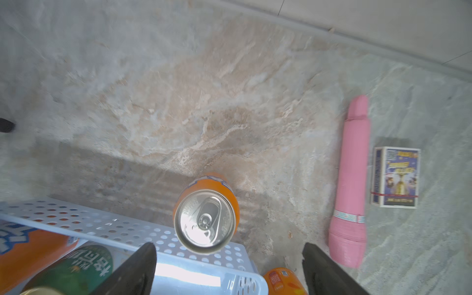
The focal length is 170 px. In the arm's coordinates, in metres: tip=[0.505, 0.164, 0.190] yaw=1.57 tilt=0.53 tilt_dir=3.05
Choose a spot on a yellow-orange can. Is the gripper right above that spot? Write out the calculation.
Yellow-orange can: at (205, 217)
Going straight down, the gripper lands at: (227, 219)
Gap right in the picture ≈ -0.020 m
Gap up in the picture ≈ 0.001 m
Picture right, in the arm's axes = (cos(yaw), sin(yaw)) = (cos(1.57), sin(1.57)) = (0.001, 1.000)
Picture up, in the arm's axes = (-sin(yaw), cos(yaw)) = (-1.000, 0.001)
Move = gap right × picture right + gap up × picture up = -0.020 × (0.001, 1.000) + 0.001 × (-1.000, 0.001) = (-0.001, -0.020) m
New position = tip + move = (0.505, 0.164) + (-0.001, -0.020) = (0.504, 0.144) m
Length of the move = √((-0.001)² + (-0.020)²) = 0.02002 m
Lined up (within 0.02 m)? 0.02002 ≥ 0.02, so no
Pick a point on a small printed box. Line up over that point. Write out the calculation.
Small printed box: at (395, 173)
Going straight down, the gripper lands at: (227, 219)
Gap right in the picture ≈ 0.265 m
Gap up in the picture ≈ 0.035 m
Picture right, in the arm's axes = (cos(yaw), sin(yaw)) = (cos(1.57), sin(1.57)) = (0.001, 1.000)
Picture up, in the arm's axes = (-sin(yaw), cos(yaw)) = (-1.000, 0.001)
Move = gap right × picture right + gap up × picture up = 0.265 × (0.001, 1.000) + 0.035 × (-1.000, 0.001) = (-0.035, 0.265) m
New position = tip + move = (0.505, 0.164) + (-0.035, 0.265) = (0.470, 0.429) m
Length of the move = √((-0.035)² + 0.265²) = 0.267 m
Lined up before moving (within 0.02 m)? 0.267 ≥ 0.02, so no
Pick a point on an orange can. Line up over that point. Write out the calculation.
Orange can: at (284, 284)
Going straight down, the gripper lands at: (227, 219)
Gap right in the picture ≈ 0.082 m
Gap up in the picture ≈ -0.107 m
Picture right, in the arm's axes = (cos(yaw), sin(yaw)) = (cos(1.57), sin(1.57)) = (0.001, 1.000)
Picture up, in the arm's axes = (-sin(yaw), cos(yaw)) = (-1.000, 0.001)
Move = gap right × picture right + gap up × picture up = 0.082 × (0.001, 1.000) + (-0.107) × (-1.000, 0.001) = (0.107, 0.082) m
New position = tip + move = (0.505, 0.164) + (0.107, 0.082) = (0.612, 0.246) m
Length of the move = √(0.107² + 0.082²) = 0.135 m
Lined up before moving (within 0.02 m)? 0.135 ≥ 0.02, so no
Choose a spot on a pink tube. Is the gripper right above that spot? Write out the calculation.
Pink tube: at (348, 236)
Going straight down, the gripper lands at: (227, 219)
Gap right in the picture ≈ 0.172 m
Gap up in the picture ≈ -0.046 m
Picture right, in the arm's axes = (cos(yaw), sin(yaw)) = (cos(1.57), sin(1.57)) = (0.001, 1.000)
Picture up, in the arm's axes = (-sin(yaw), cos(yaw)) = (-1.000, 0.001)
Move = gap right × picture right + gap up × picture up = 0.172 × (0.001, 1.000) + (-0.046) × (-1.000, 0.001) = (0.046, 0.172) m
New position = tip + move = (0.505, 0.164) + (0.046, 0.172) = (0.551, 0.336) m
Length of the move = √(0.046² + 0.172²) = 0.178 m
Lined up (within 0.02 m)? 0.178 ≥ 0.02, so no
